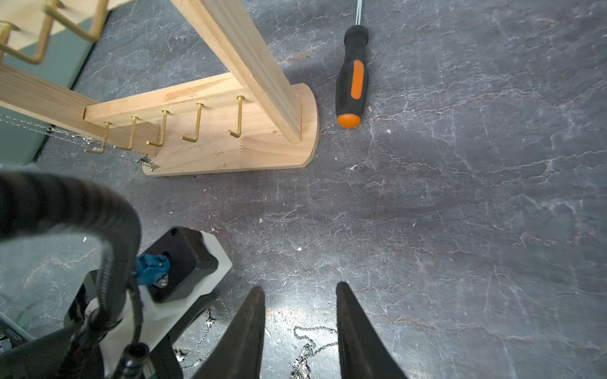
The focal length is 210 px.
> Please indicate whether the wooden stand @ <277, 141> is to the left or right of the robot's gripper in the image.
Left
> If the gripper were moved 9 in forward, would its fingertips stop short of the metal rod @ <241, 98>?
No
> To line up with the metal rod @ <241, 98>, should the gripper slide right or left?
Left
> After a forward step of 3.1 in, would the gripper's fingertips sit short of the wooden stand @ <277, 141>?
Yes
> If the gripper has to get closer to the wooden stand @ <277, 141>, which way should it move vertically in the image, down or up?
Up
